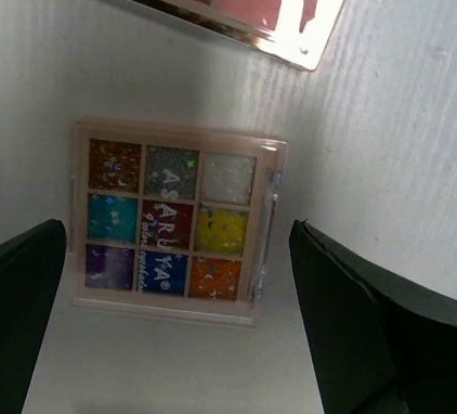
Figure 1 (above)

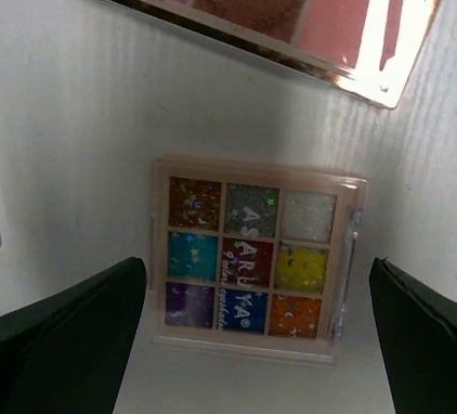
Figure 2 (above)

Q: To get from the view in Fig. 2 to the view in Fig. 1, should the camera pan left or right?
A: right
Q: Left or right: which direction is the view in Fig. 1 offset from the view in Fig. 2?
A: right
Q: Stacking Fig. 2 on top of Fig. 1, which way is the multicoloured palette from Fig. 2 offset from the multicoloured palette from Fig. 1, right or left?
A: right
